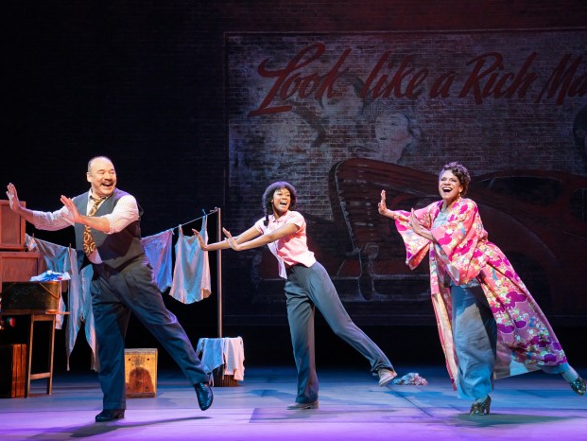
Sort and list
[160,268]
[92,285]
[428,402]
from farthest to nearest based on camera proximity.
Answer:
[160,268], [428,402], [92,285]

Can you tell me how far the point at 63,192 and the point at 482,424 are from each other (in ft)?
24.9

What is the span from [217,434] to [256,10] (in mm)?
7590

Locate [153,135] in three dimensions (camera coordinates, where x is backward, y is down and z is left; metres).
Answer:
(-10.67, -1.12, 1.85)

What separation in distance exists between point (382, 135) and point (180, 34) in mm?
3006

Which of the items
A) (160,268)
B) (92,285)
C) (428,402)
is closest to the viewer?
(92,285)

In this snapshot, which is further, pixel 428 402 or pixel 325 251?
pixel 325 251

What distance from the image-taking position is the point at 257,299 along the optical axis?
1046 centimetres

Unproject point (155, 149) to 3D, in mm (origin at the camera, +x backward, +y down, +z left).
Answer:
(-10654, -930, 1823)

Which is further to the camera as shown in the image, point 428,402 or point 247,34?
point 247,34

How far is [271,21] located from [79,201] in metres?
6.47

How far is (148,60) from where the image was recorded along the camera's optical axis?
35.2 feet

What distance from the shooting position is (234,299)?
10.5m

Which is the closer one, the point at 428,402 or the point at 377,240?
the point at 428,402

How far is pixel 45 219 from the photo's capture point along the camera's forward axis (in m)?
4.87

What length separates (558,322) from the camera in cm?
1022

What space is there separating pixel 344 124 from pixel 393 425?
6.57 m

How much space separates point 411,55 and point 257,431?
7.32 m

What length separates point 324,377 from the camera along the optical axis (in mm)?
8600

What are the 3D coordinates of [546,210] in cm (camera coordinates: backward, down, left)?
(-1031, -13, -322)

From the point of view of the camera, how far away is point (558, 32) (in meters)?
10.5

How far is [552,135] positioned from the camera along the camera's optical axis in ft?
34.2

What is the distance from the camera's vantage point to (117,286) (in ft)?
15.2
